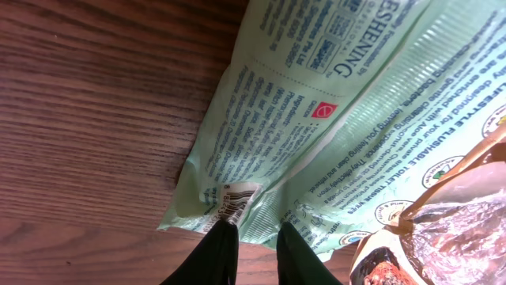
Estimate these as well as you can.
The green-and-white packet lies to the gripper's right.
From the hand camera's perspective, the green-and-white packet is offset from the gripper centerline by 54 mm up.
